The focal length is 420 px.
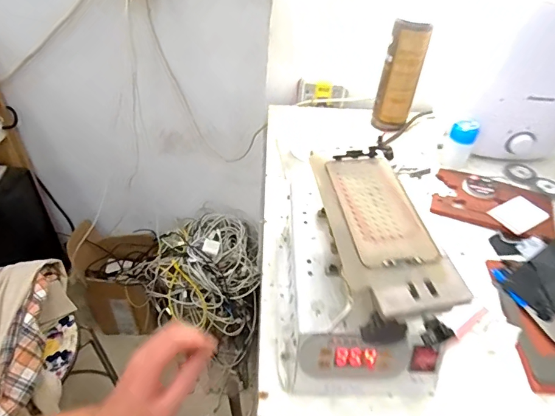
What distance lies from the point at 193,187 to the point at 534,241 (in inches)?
34.22

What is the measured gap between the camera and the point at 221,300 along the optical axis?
106.4 centimetres

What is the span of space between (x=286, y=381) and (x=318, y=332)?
3.15 inches

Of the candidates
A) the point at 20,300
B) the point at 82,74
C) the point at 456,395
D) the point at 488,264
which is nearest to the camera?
the point at 456,395

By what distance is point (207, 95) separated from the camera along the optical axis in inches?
40.09

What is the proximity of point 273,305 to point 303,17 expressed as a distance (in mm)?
541

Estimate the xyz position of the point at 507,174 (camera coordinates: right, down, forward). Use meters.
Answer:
(0.374, -0.054, 0.676)

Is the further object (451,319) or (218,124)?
(218,124)

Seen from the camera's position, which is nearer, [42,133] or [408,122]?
[408,122]

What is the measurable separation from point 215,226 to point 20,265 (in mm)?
505

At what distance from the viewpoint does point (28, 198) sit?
119.0 centimetres

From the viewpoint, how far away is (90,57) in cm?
91.4

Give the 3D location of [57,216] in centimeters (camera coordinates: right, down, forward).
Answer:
(-66.9, 2.5, 126.5)

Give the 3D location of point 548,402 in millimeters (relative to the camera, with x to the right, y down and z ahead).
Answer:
(264, 190, 406)

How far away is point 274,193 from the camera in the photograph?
61.6 centimetres

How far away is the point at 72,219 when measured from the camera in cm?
126.9

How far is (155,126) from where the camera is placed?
1.05 metres

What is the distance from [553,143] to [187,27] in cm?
72.8

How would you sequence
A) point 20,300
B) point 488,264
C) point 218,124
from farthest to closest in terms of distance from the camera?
1. point 218,124
2. point 20,300
3. point 488,264

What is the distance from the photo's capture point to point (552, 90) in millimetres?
600

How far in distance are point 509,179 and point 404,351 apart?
1.395 ft

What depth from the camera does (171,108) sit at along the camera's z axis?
102.7 cm

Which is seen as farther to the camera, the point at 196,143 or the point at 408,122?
the point at 196,143
